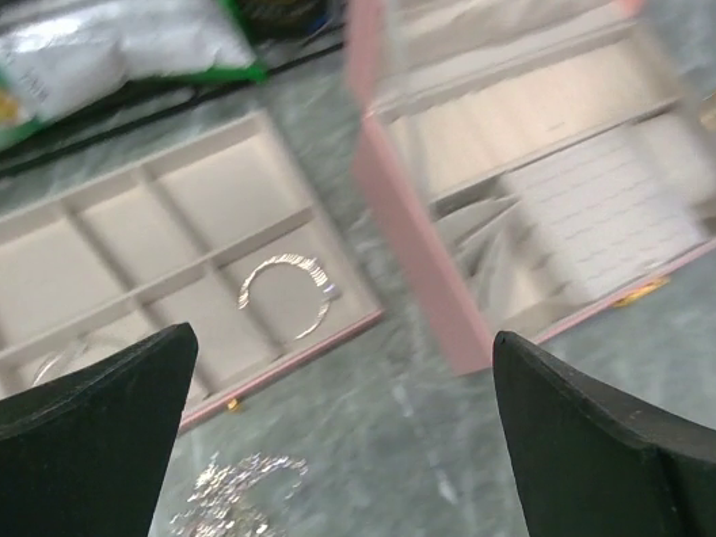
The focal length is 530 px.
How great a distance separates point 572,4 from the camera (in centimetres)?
36.1

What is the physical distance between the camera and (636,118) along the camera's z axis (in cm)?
37.0

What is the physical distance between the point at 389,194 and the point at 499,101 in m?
0.103

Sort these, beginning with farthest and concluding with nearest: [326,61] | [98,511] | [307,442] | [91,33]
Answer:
[326,61], [307,442], [91,33], [98,511]

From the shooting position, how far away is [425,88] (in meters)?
0.339

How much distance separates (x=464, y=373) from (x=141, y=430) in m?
0.272

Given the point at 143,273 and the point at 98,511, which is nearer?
the point at 98,511

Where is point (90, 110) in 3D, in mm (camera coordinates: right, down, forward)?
(-193, -114, 383)

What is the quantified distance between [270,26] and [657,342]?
0.375 meters

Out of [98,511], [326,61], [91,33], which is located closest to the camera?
[98,511]

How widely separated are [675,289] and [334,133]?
0.986 feet

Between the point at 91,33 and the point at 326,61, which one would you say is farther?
the point at 326,61

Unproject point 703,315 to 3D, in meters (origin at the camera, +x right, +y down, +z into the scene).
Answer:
(0.278, 0.038, 0.420)

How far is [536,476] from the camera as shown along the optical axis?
0.111m

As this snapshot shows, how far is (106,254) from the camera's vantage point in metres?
0.353

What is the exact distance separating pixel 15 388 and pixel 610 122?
1.371 feet

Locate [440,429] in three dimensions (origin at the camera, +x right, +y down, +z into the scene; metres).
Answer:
(0.056, 0.110, 0.360)

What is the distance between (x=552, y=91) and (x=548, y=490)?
331 millimetres

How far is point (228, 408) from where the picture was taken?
0.340 meters

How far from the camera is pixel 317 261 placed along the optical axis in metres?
0.374

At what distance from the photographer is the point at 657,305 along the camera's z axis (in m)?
0.415

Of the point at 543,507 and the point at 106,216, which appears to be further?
the point at 106,216

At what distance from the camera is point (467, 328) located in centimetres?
31.5
